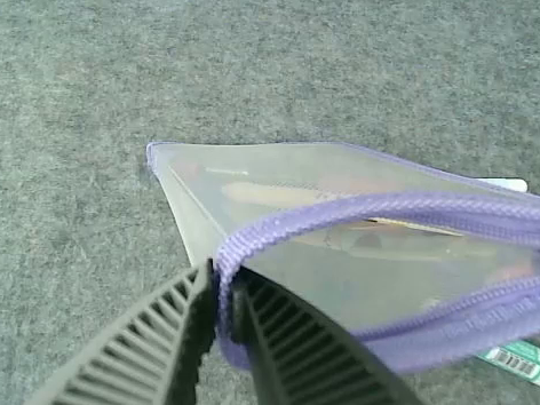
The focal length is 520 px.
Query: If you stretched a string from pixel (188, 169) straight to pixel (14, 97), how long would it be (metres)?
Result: about 0.119 metres
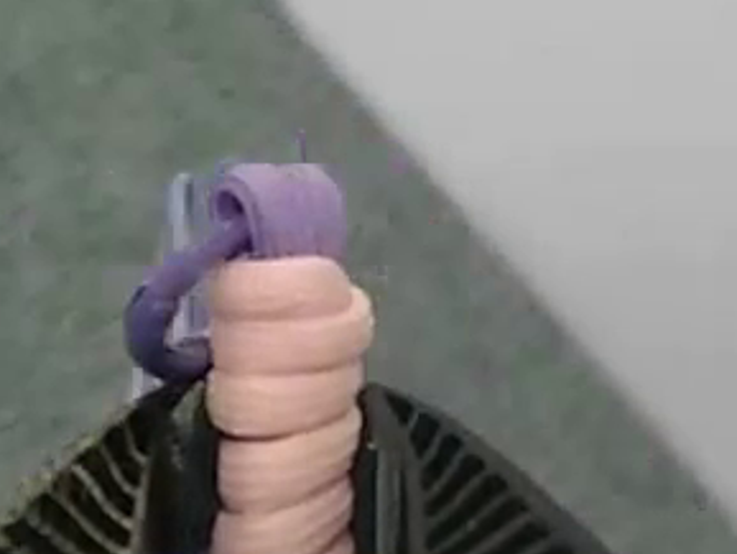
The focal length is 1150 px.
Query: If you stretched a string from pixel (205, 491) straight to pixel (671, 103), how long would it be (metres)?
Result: about 0.318 metres
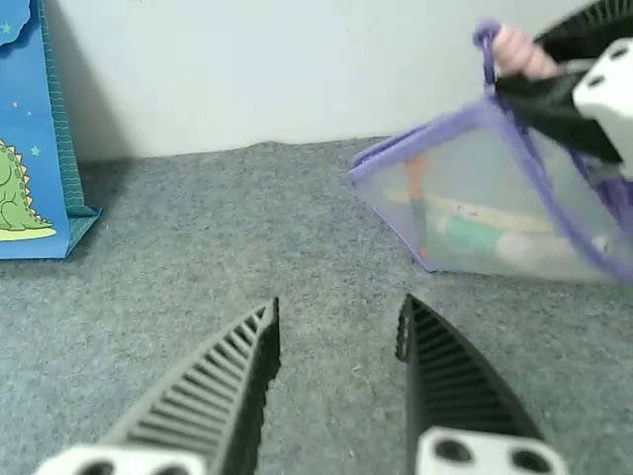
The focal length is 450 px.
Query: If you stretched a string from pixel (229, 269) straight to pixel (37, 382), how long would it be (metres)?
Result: about 0.186 metres
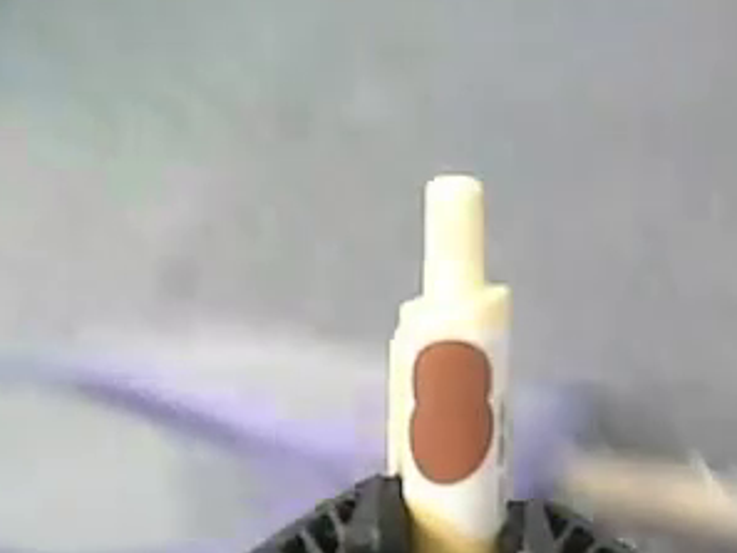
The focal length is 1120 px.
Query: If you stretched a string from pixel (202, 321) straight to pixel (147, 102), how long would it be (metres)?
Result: about 0.124 metres
